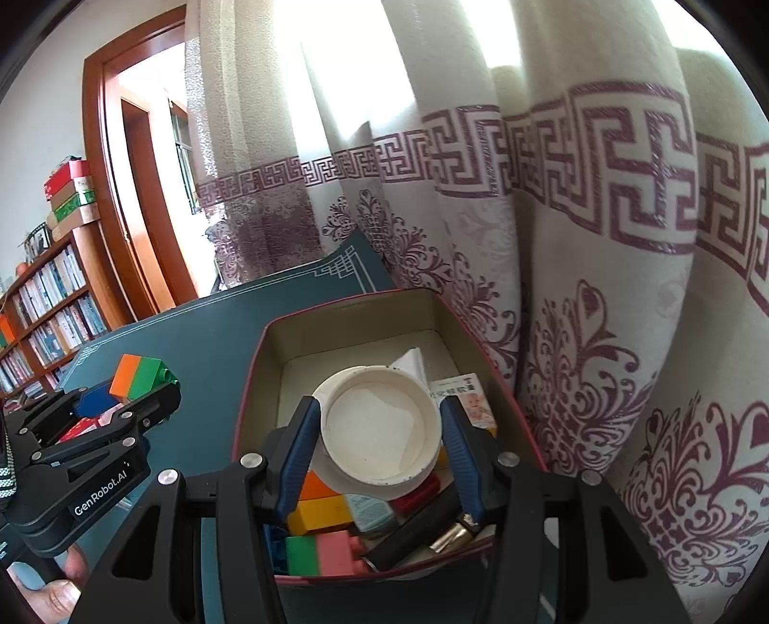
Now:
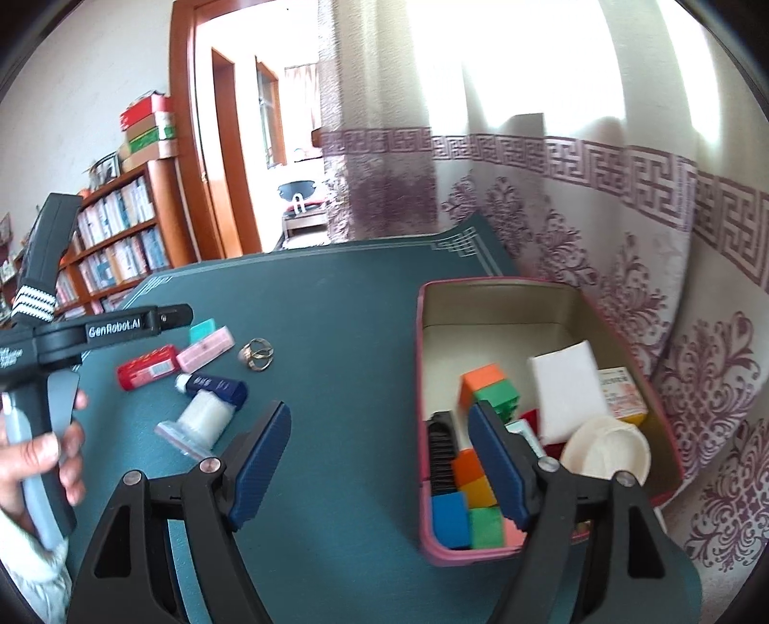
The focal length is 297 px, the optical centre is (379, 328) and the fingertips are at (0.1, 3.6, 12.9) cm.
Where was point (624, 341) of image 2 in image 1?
[476, 340]
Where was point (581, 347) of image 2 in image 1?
[409, 356]
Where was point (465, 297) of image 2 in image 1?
[318, 324]
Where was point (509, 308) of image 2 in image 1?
[369, 325]
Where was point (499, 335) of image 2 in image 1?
[362, 355]
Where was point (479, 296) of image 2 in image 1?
[330, 322]
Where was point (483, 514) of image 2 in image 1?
[298, 543]
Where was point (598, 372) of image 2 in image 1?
[432, 383]
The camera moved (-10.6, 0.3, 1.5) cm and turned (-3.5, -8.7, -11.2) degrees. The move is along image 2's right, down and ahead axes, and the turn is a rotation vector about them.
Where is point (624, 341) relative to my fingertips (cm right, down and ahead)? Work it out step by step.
Same point in image 1: (476, 340)
Lens distortion: too large to triangulate
Depth by eye ≈ 18.8 cm
Right of the camera ≈ 20.8 cm
Down from the camera ≈ 1.1 cm
Offset = (right, down, depth) − fingertips = (20.8, 1.1, 18.8) − (0.1, 3.6, 12.9) = (20.7, -2.5, 5.9) cm
Would the fingertips close on that exact spot? no
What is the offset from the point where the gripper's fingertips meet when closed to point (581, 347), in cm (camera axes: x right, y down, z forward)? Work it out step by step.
Same point in image 1: (409, 356)
Lens distortion: too large to triangulate
Depth by eye ≈ 18.8 cm
Right of the camera ≈ 15.4 cm
Down from the camera ≈ 1.5 cm
Offset = (right, down, depth) − fingertips = (15.4, 1.5, 18.8) − (0.1, 3.6, 12.9) = (15.3, -2.1, 5.9) cm
Would the fingertips close on that exact spot? no
